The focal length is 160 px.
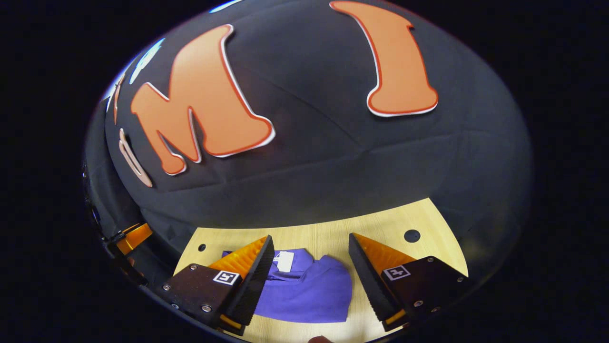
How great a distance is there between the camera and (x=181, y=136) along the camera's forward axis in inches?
9.42

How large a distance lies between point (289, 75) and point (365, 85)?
0.390 ft

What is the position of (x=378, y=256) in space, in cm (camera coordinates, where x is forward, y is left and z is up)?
(9.0, -5.5, -6.8)

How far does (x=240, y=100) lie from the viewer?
20.4 cm

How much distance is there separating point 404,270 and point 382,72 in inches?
11.09

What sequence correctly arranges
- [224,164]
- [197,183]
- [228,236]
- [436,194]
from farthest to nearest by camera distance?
[228,236] → [436,194] → [197,183] → [224,164]

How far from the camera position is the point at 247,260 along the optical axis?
3.66 inches

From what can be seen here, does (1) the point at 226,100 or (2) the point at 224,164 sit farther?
(2) the point at 224,164

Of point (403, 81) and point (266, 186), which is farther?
point (266, 186)

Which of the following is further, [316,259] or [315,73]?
[316,259]

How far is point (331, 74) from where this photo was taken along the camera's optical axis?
0.593 ft

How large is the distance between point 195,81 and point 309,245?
0.557 m

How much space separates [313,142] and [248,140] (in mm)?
123

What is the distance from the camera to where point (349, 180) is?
34.7cm

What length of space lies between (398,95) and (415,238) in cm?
42.8

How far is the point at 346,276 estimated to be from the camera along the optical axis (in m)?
0.301

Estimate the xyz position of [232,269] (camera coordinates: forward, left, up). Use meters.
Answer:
(0.076, 0.049, -0.072)

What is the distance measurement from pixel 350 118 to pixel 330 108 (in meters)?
0.040

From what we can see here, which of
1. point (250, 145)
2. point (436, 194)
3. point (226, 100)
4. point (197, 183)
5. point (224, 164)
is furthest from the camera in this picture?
point (436, 194)

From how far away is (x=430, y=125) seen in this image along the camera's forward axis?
8.90 inches

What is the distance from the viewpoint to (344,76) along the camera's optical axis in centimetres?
18.2

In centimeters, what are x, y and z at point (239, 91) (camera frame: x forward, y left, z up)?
(19.3, 10.6, 15.3)

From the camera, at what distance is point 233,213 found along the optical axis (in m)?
0.472
